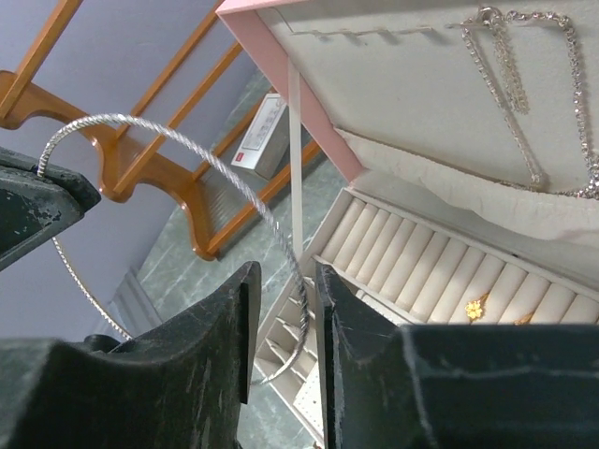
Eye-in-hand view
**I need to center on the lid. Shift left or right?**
The lid is positioned to the gripper's right.

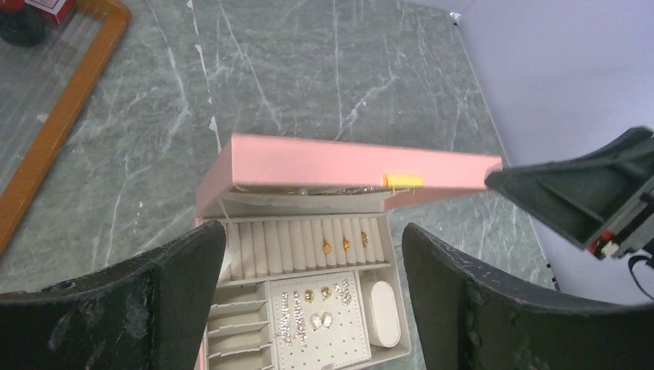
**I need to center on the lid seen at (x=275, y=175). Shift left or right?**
The lid seen at (x=275, y=175) is positioned to the gripper's left.

